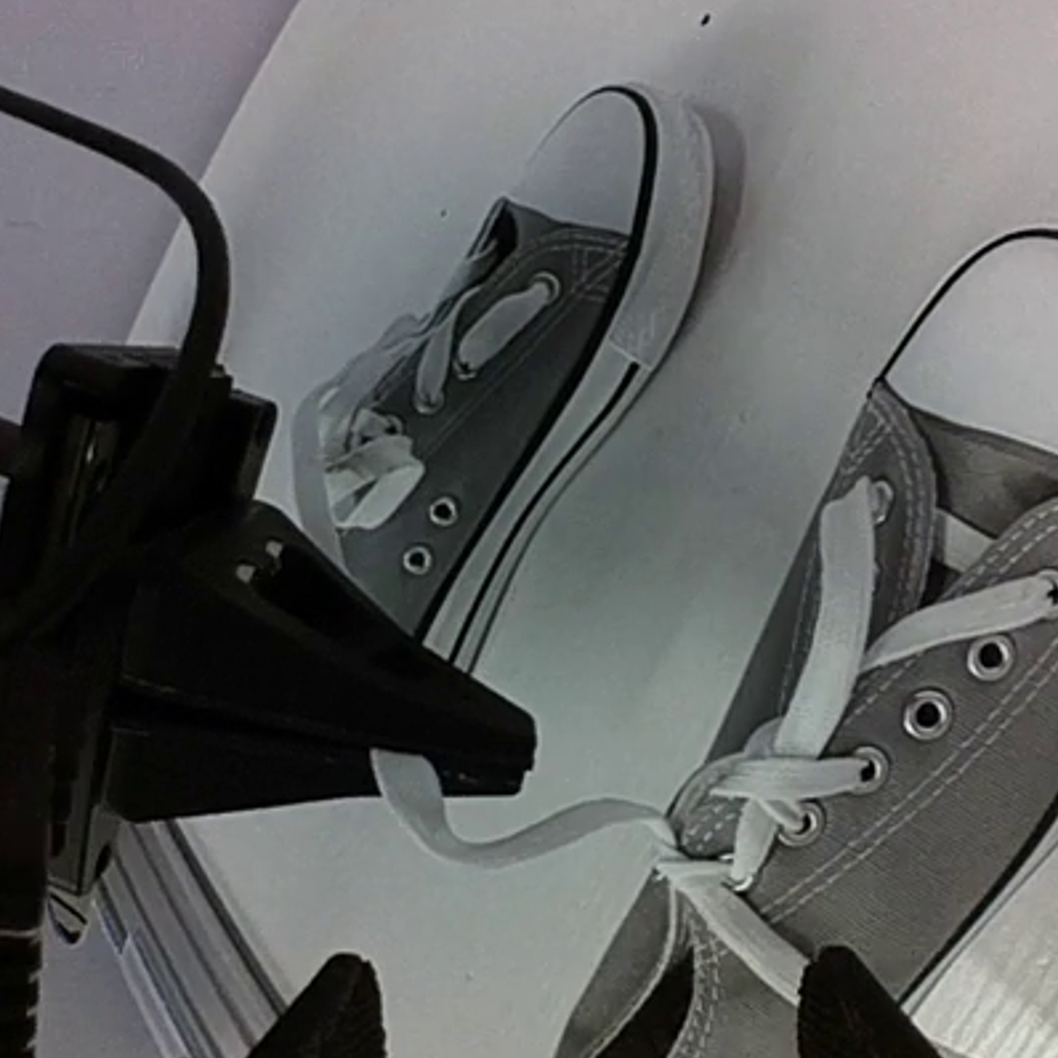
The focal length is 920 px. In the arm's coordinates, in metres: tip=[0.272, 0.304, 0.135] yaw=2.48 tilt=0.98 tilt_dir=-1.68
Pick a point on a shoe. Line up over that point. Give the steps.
Shoe: at (447, 434)
Where the gripper would land: (895, 906)
Offset right in the image ≈ -0.127 m
Offset up in the image ≈ 0.134 m
Image right, in the arm's axes = (cos(yaw), sin(yaw)) = (cos(2.48), sin(2.48)) = (-0.789, 0.614)
Image up, in the arm's axes = (-sin(yaw), cos(yaw)) = (-0.614, -0.789)
Move = offset right * image right + offset up * image up = -0.127 * (-0.789, 0.614) + 0.134 * (-0.614, -0.789) = (0.018, -0.184) m
Goal = tip + move = (0.272, 0.304) + (0.018, -0.184) = (0.290, 0.120) m
Distance to move = sqrt(0.018^2 + (-0.184)^2) = 0.185 m
Lined up before moving (within 0.02 m)? 0.185 >= 0.02, so no
